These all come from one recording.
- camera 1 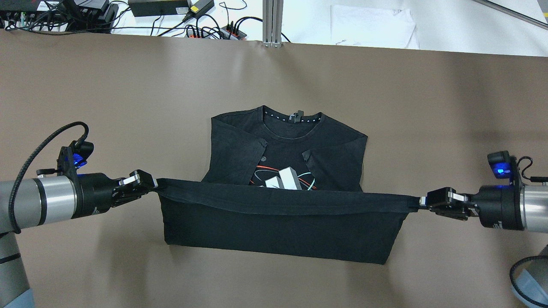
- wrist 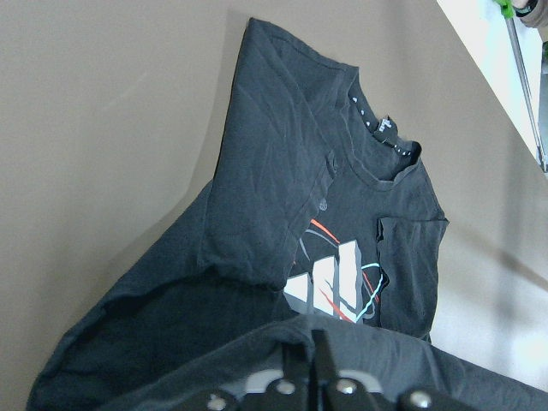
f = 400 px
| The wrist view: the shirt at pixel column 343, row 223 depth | 439mm |
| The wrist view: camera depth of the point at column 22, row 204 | 229mm |
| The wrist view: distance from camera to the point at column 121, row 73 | 276mm |
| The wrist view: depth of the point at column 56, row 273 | 243mm |
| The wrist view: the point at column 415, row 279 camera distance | 518mm |
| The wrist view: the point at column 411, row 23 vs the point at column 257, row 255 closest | the point at column 257, row 255 |
